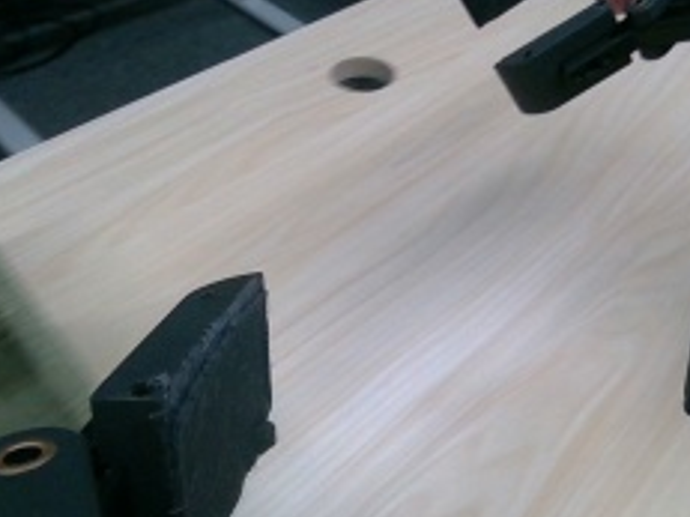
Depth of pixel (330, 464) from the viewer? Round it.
It's about 30 centimeters away.

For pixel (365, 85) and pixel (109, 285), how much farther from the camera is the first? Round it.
15 centimeters.

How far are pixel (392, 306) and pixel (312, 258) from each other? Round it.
About 6 centimeters apart.

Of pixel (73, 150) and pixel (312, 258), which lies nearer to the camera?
Going with pixel (312, 258).

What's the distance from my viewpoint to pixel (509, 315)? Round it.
Pixel (509, 315) sits about 35 centimeters away.

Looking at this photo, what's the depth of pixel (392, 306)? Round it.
The depth is 36 centimeters.

